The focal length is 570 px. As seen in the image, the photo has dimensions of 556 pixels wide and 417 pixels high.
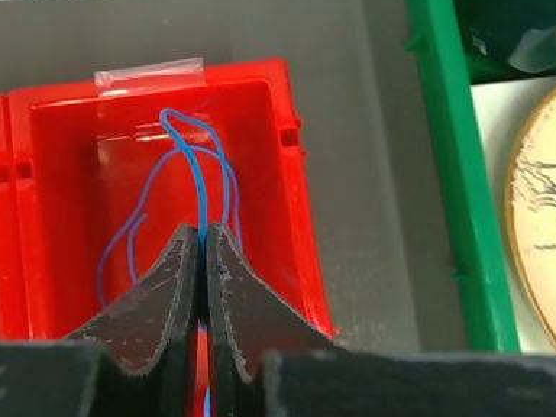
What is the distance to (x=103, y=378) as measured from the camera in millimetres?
33

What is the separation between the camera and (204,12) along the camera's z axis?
0.318 m

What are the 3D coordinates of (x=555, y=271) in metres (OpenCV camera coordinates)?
(0.139, 0.031, 0.304)

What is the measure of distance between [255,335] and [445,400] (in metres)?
0.049

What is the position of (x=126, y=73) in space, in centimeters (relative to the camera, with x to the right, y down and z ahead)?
(-6.3, -5.7, 22.9)

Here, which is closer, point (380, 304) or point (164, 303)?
point (164, 303)

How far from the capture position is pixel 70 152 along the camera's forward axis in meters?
0.281

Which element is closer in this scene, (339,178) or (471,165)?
(471,165)

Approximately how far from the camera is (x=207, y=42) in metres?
0.317

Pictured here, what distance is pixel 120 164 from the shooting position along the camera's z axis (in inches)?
11.94

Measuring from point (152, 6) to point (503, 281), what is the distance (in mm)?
232

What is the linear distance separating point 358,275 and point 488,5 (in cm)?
15.3

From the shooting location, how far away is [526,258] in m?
0.299

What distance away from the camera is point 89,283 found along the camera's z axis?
0.290m

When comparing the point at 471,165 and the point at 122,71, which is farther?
the point at 471,165

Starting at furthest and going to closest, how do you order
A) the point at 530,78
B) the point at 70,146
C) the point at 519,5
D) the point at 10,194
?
1. the point at 530,78
2. the point at 70,146
3. the point at 519,5
4. the point at 10,194

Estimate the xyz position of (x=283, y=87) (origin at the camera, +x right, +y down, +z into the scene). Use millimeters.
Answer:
(2, -51, 239)

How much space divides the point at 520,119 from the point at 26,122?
0.806 ft

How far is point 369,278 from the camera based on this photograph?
1.045 feet

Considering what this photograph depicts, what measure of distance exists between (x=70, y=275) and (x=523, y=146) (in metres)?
0.230

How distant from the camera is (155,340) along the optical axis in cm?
7.6

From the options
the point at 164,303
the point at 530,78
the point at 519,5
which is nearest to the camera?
the point at 164,303

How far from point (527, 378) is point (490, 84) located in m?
0.299
